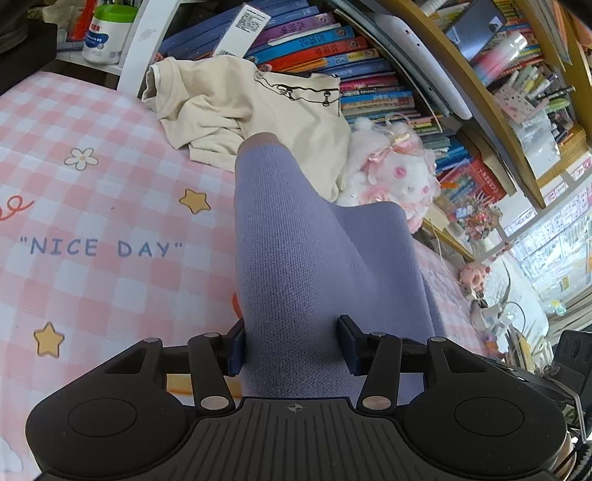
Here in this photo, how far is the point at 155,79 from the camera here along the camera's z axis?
0.820ft

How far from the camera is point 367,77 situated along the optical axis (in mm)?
390

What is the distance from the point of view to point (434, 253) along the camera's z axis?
0.631 meters

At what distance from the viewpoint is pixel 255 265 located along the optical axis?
133mm

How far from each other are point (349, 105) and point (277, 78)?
143mm

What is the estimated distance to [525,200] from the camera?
0.622 m

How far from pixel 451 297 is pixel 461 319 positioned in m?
0.058

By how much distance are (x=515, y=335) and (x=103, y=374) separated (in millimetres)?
821

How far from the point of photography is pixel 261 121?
0.333 metres

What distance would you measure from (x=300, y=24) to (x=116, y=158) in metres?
0.334

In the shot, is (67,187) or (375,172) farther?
(375,172)

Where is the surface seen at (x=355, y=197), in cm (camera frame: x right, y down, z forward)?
(9.2, -9.1, 41.8)

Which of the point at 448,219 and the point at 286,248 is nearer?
the point at 286,248

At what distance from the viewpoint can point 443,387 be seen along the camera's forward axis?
60mm

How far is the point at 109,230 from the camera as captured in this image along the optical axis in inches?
7.93

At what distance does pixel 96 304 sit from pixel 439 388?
0.708ft

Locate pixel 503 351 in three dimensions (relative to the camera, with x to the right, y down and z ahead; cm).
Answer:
(54.8, 25.5, 54.8)

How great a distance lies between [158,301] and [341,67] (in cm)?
43.9

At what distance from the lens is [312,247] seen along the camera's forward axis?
0.142 meters

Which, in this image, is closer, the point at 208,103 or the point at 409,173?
the point at 208,103

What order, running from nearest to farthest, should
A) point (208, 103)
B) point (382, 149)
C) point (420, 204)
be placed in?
point (208, 103), point (382, 149), point (420, 204)

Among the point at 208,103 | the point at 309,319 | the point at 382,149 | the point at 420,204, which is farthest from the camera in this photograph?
the point at 420,204

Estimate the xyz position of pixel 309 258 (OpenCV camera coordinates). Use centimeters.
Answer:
(0.6, 0.1, 13.8)
